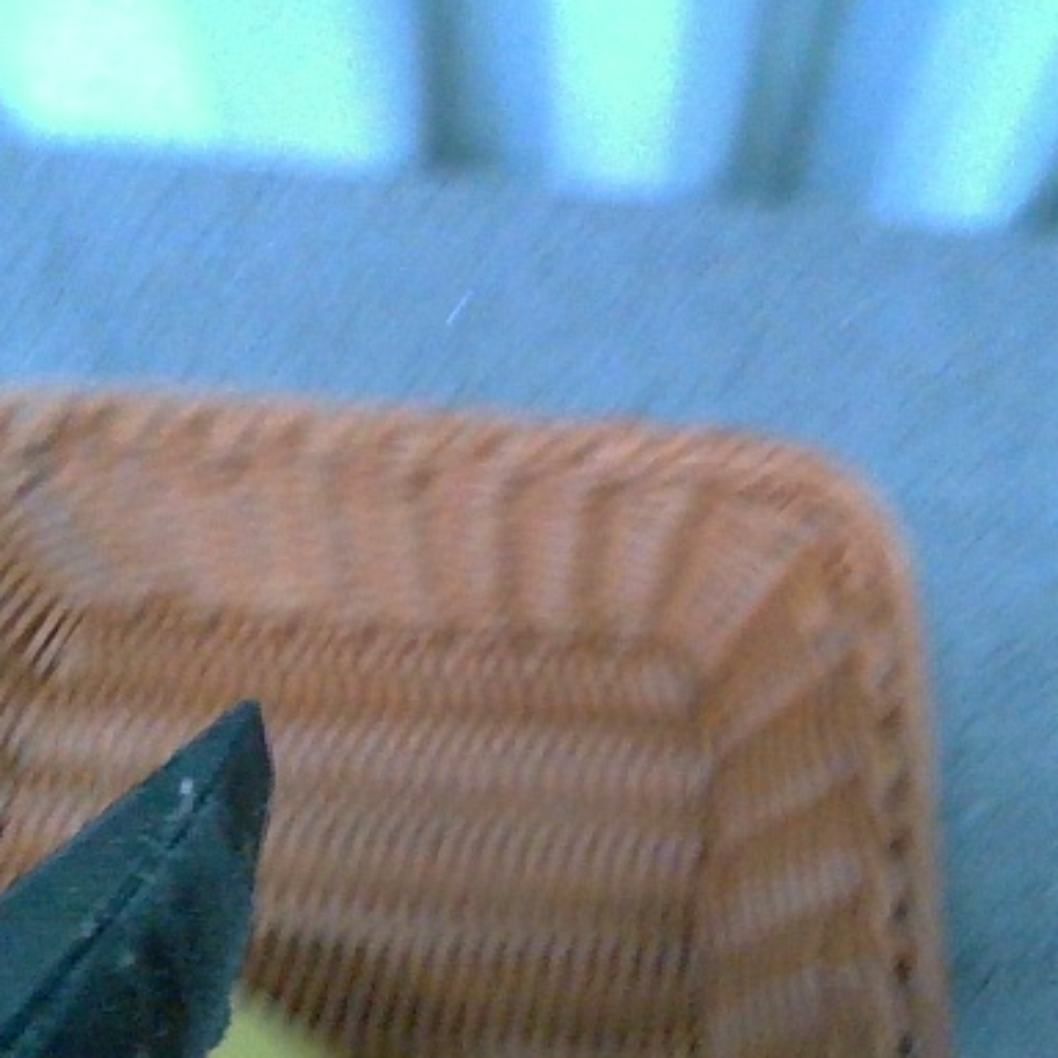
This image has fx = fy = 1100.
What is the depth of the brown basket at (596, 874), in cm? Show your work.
Physical size: about 13.8 cm
Opposite edges: (320, 1031), (344, 414)
Size in pixels = sqrt((344 - 320)^2 + (1031 - 414)^2) = 617 px
Depth = focal length * physical size / size in pixels = 1100 * 13.8 / 617 = 24.6 cm
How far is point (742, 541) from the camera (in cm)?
26.3
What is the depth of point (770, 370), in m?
0.362
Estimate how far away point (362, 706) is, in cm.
28.0
